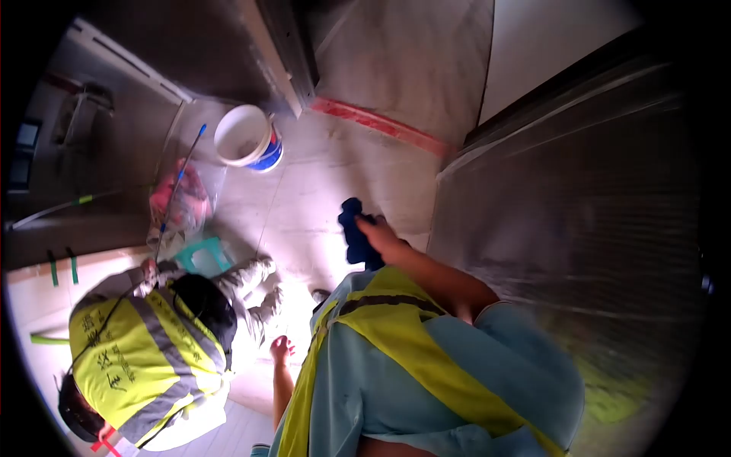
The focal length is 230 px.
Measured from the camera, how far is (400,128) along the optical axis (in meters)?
1.260

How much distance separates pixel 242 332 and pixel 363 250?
2.571ft

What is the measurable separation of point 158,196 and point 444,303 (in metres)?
1.490

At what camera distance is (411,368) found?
216mm

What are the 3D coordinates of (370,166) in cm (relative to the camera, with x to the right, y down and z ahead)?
(6.0, -37.8, 128.5)

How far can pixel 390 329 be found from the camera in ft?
0.942

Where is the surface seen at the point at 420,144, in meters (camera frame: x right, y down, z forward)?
(0.337, -0.499, 1.215)

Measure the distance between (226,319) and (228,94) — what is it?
1333 mm

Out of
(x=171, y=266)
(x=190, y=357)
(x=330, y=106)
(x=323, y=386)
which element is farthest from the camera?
(x=330, y=106)

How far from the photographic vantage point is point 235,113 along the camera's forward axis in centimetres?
89.7

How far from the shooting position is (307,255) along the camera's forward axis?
1.322 metres

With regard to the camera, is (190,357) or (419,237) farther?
(419,237)

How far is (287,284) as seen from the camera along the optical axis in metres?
1.317

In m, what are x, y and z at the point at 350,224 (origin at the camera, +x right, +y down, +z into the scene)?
(-0.021, -0.018, 0.499)

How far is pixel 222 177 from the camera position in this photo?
4.060 feet

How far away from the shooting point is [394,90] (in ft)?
4.045

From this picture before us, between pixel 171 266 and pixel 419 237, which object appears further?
pixel 419 237

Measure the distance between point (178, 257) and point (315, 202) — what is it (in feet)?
2.594

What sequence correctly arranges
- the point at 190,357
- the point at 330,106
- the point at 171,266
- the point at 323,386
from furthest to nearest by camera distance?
the point at 330,106 → the point at 171,266 → the point at 190,357 → the point at 323,386

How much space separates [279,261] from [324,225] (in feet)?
1.126

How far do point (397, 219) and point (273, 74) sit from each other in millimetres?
1003

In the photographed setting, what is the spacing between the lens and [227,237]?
1.279 metres
